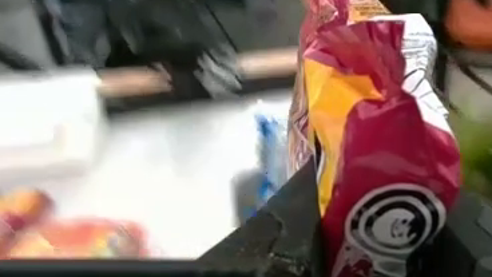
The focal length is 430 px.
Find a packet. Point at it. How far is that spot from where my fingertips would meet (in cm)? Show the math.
Where the fingertips would meet: pixel (354, 171), depth ≈ 10.9 cm
Packet: pixel (76, 238), depth ≈ 40.0 cm
Forward = object depth − fingertip depth = 40.0 − 10.9 = 29.1 cm
Right of the fingertips ≈ -22.9 cm
Down from the fingertips ≈ 11.3 cm
Straight-line distance = √(forward² + right² + down²) = √(29.1² + (-22.9)² + 11.3²) = 38.7 cm
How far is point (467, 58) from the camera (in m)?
2.89
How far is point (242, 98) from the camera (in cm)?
71.1
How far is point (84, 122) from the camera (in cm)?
55.2
